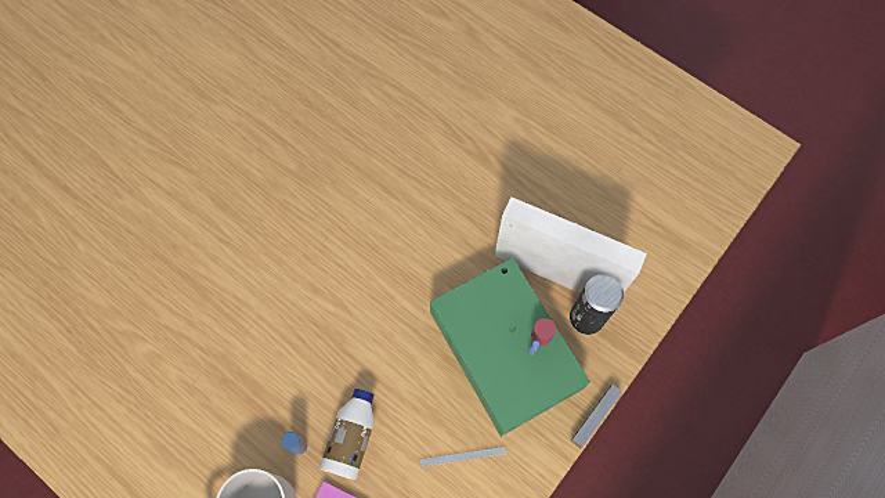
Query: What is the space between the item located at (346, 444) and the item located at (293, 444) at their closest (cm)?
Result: 3.0
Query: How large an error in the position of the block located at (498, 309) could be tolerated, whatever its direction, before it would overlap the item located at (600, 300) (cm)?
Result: 3.8
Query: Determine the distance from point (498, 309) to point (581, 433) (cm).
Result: 20.9
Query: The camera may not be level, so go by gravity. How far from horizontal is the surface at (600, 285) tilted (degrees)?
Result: 1
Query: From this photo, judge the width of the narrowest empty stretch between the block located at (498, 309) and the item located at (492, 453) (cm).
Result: 1.4
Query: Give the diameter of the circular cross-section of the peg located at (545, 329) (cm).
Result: 3.0
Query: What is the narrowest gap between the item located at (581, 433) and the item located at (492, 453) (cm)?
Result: 9.4
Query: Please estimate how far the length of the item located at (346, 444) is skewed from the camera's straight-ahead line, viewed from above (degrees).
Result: 16
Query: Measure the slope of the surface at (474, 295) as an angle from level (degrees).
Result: 0
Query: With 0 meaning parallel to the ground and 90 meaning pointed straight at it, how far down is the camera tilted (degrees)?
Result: 70
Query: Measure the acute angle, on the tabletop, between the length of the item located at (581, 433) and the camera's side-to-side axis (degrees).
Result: 51
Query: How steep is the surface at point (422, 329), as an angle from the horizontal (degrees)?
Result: 0
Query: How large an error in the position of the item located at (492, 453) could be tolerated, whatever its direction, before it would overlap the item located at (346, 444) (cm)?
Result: 7.8
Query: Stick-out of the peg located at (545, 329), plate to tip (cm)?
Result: 3.6
